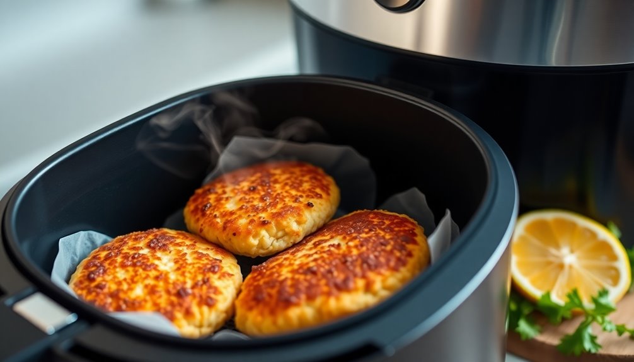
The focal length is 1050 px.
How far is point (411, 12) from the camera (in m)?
0.53
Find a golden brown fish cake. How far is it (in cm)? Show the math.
Location: (332, 272)
Edge pixels: (235, 318), (421, 233)
Size in pixels = √((421 - 235)² + (318 - 233)²) = 205 px
True size ≈ 9.0 cm
Distance = focal length · true size / size in pixels = 1050 · 9.0 / 205 = 46.1 cm
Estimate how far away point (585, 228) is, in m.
0.57
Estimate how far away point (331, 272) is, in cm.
45.7
